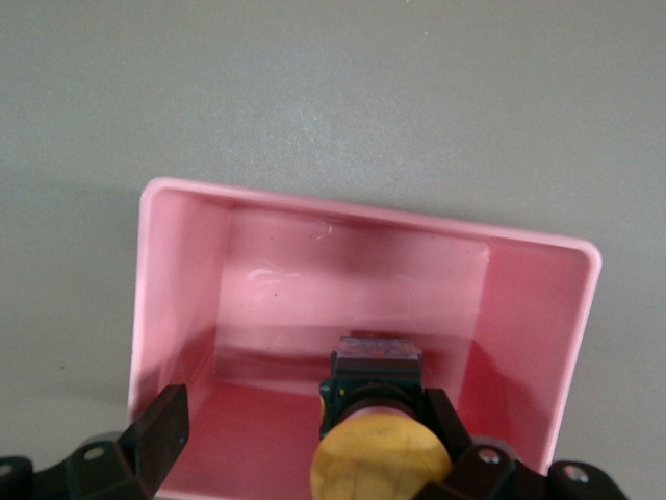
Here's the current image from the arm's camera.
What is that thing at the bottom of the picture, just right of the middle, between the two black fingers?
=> It looks like a push button with a round yellow top and a dark body.
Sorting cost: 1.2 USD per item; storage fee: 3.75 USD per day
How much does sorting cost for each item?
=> Sorting costs 1.2 USD per item.
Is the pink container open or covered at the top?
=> Open at the top
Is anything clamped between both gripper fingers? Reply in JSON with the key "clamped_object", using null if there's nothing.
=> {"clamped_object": null}
Please report the distance between the lens and the pink box at [177, 302]. Reply in plain English.
=> The pink box at [177, 302] lies at roughly 15.0 cm from the camera.
Estimate the camera's range to the yellow button at [379, 458]. Reply in plain English.
=> In this image, the depth of the yellow button at [379, 458] is roughly 11.3 cm.
Need to know the nearer one: the spot at [104, 253] or the spot at [515, 268]. Reply in plain English.
=> Comparing the spot at [104, 253] and the spot at [515, 268], the smaller distance from the camera belongs to the spot at [515, 268].
Give the 3D distance separating the spot at [104, 253] and the pink box at [177, 302]. Reply in plain English.
=> The pink box at [177, 302] lies at a distance from the spot at [104, 253] of about 7.5 cm.
